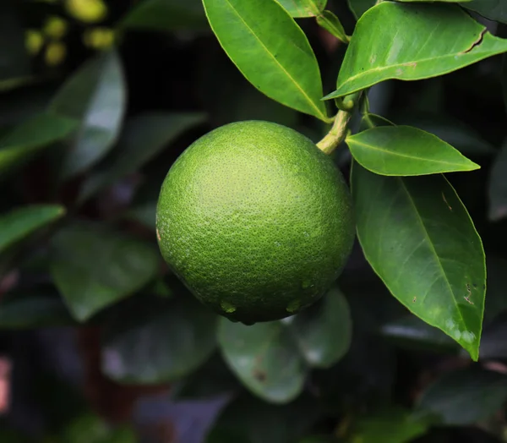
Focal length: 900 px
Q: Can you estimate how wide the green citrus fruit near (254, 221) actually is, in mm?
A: Around 64 mm
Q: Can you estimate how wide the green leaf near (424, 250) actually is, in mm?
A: Around 35 mm
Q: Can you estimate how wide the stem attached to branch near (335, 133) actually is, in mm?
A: Around 6 mm
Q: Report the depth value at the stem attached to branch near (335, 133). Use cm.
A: Around 31 cm
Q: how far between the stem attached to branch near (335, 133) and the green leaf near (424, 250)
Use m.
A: Around 0.05 m
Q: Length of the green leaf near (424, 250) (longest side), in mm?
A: Around 75 mm
